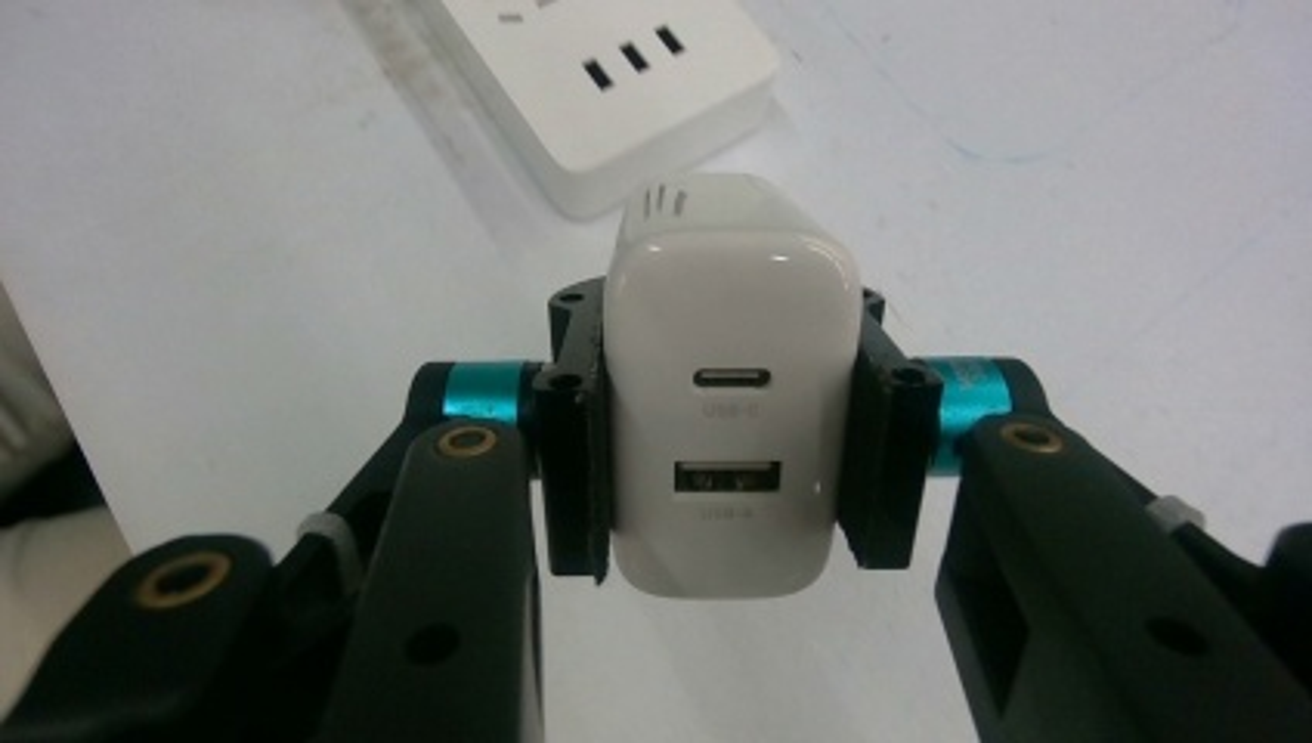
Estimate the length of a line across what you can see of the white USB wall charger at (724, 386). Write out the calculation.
Physical size ≈ 3.2 cm
Edges: (611, 386), (849, 386)
Size in pixels = 849 − 611 = 238 px
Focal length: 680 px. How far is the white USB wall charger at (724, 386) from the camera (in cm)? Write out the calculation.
Depth = focal length × physical size ÷ size in pixels = 680 × 3.2 ÷ 238 = 9.1 cm
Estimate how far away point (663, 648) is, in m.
0.195
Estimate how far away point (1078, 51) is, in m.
0.273
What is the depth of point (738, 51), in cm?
22.3
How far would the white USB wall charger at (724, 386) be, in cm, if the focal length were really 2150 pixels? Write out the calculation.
Depth = focal length × physical size ÷ size in pixels = 2150 × 3.2 ÷ 238 = 28.9 cm
